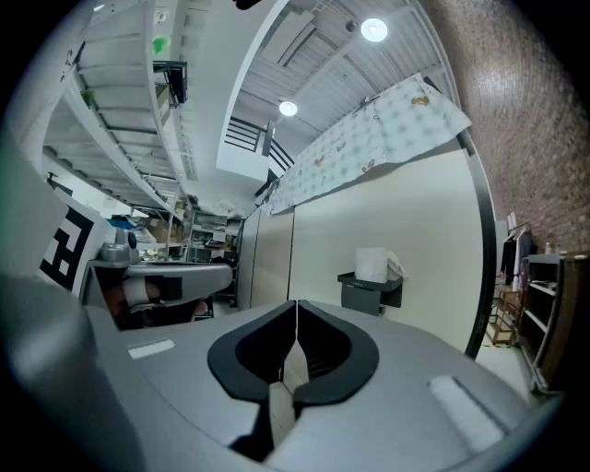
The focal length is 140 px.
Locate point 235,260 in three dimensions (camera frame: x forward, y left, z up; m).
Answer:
(2.463, 1.160, -0.527)

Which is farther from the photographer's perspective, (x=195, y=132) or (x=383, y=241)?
(x=195, y=132)

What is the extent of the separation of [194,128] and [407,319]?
2937 mm

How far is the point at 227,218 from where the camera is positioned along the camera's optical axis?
3431mm

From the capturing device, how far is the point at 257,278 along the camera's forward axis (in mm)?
1425

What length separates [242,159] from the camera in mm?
2797

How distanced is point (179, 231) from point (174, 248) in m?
0.326

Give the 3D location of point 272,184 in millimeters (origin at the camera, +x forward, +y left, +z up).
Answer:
(1424, 264, 507)

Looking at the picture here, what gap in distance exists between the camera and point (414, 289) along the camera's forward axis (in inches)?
12.13

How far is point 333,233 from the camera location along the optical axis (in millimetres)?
615

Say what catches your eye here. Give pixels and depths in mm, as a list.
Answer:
- holder [371, 293]: 323 mm
- roll [372, 266]: 427 mm

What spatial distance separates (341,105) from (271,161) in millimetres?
3151

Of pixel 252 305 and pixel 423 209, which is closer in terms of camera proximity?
pixel 423 209

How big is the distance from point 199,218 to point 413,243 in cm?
399.0

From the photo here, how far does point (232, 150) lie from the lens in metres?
2.704

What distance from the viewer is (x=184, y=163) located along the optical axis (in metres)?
2.581

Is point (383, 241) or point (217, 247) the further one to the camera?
point (217, 247)

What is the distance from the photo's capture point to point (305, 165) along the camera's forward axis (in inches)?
35.08
